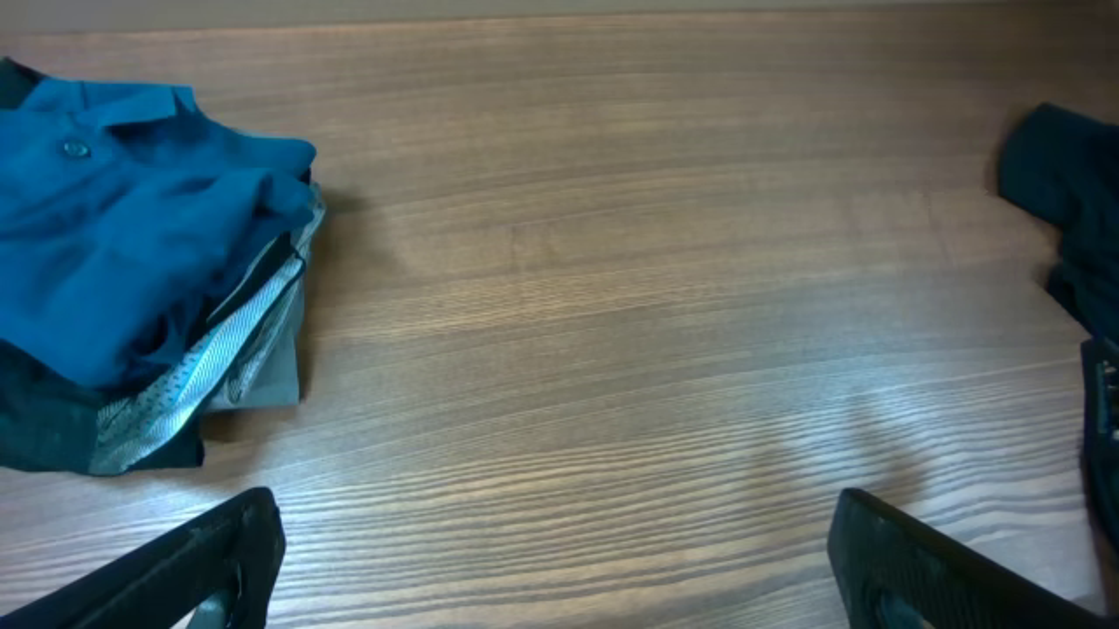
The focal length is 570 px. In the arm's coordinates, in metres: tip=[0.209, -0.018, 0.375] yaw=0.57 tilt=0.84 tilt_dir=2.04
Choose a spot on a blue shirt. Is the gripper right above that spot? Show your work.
Blue shirt: at (121, 221)
Where the gripper would land: (503, 537)
Error right in the image: about -0.259 m
Error up in the image: about 0.186 m
Image right, in the arm's axes = (cos(yaw), sin(yaw)) = (cos(0.57), sin(0.57)) = (0.842, 0.540)
Image up, in the arm's axes = (-sin(yaw), cos(yaw)) = (-0.540, 0.842)
Move = error right * image right + error up * image up = -0.259 * (0.842, 0.540) + 0.186 * (-0.540, 0.842) = (-0.319, 0.017) m
Target = tip + move = (0.209, -0.018) + (-0.319, 0.017) = (-0.110, -0.001) m
Length of the move = sqrt((-0.319)^2 + 0.017^2) = 0.319 m
Lined up (within 0.02 m)? 0.319 >= 0.02, so no
